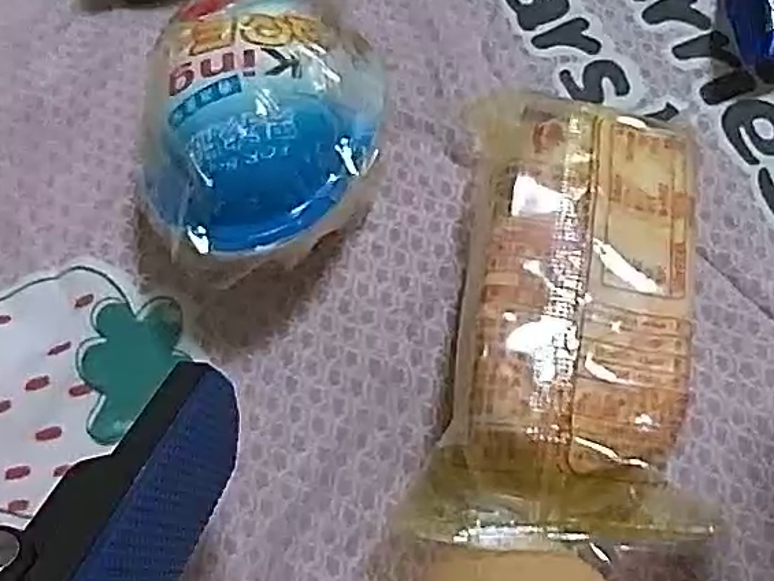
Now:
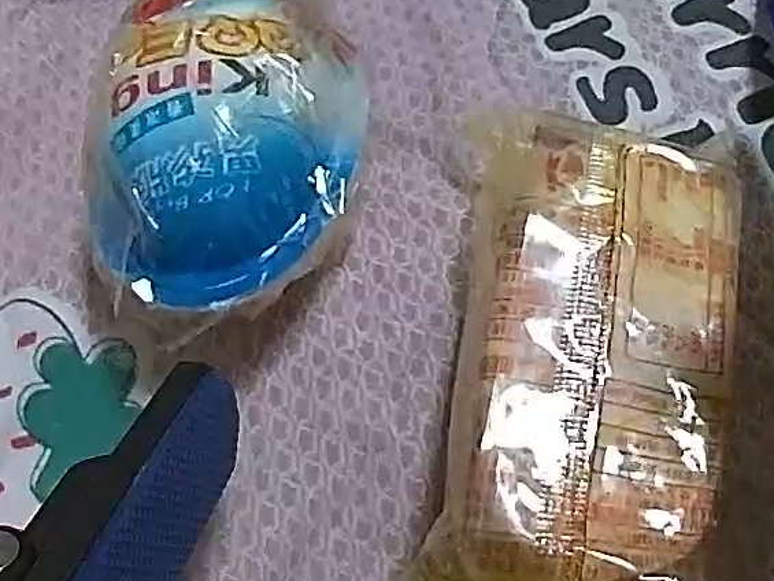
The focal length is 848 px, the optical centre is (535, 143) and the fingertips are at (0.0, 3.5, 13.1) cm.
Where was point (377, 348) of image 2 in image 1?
[395, 297]
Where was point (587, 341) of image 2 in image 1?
[569, 272]
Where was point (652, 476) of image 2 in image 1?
[627, 380]
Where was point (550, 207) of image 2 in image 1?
[536, 167]
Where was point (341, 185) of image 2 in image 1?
[363, 152]
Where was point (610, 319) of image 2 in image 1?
[588, 255]
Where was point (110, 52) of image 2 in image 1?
[162, 47]
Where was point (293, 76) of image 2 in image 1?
[322, 62]
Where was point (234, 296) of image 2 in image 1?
[276, 242]
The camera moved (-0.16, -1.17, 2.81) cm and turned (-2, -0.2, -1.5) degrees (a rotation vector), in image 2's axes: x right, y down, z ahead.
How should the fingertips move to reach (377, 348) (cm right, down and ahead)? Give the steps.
In image 1: (395, 297)
Lens distortion: small
Without the rotation = (395, 297) rotated by (2, 0.2, 1.5) degrees = (395, 263)
Shift in y = 263 − 348 = -85 px
Pixels from centre = 263 − 143 = 120 px
Depth = (focal length × move down − pixels from centre × move ahead) / shift = (848 × (-1.17) − 120 × 2.81) / (-85) = (-992.16 − 337.2) / (-85) = -1329.36 / (-85) = 15.6 cm
Right of the camera ≈ -3.0 cm
Down from the camera ≈ 3.9 cm
From the fingertips = (right, down, depth) − fingertips = (-3.0, 3.9, 15.6) − (0.0, 3.5, 13.1) = (-3.0, 0.4, 2.5) cm
If I closed now, would that point be between the fingertips? no
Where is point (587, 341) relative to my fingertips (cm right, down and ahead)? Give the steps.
In image 1: (569, 272)
Lens distortion: small
Without the rotation = (569, 272) rotated by (2, 0.2, 1.5) degrees = (569, 243)
Shift in y = 243 − 341 = -98 px
Pixels from centre = 243 − 143 = 100 px
Depth = (focal length × move down − pixels from centre × move ahead) / shift = (848 × (-1.17) − 100 × 2.81) / (-98) = (-992.16 − 281) / (-98) = -1273.16 / (-98) = 13.0 cm
Right of the camera = (x − centre x) × depth / focal length = (587 − 535) × 13.0 / 848 = 0.8 cm
Down from the camera = (y − centre y) × depth / focal length = (341 − 143) × 13.0 / 848 = 3.0 cm
From the fingertips = (right, down, depth) − fingertips = (0.8, 3.0, 13.0) − (0.0, 3.5, 13.1) = (0.8, -0.5, -0.1) cm
If I closed now, would that point be between the fingertips? yes
